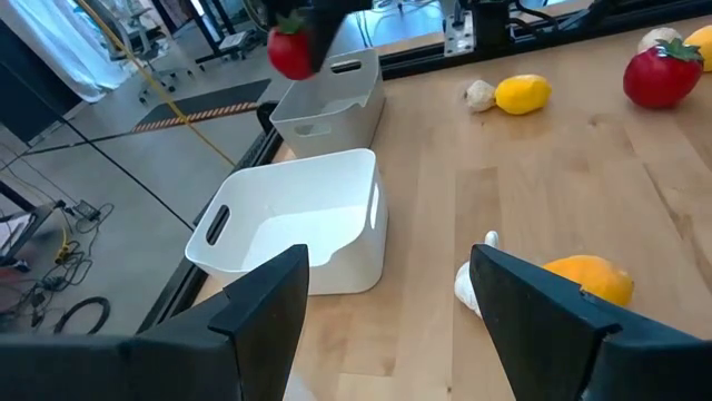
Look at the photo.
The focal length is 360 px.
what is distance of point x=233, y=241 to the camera Approximately 43.3 centimetres.
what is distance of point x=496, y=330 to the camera Approximately 9.4 centimetres.
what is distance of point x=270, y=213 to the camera Approximately 48.3 centimetres.
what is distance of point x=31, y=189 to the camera Approximately 285.2 centimetres.
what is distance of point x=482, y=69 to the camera Approximately 59.9 centimetres.
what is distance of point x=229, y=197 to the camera Approximately 43.9 centimetres.
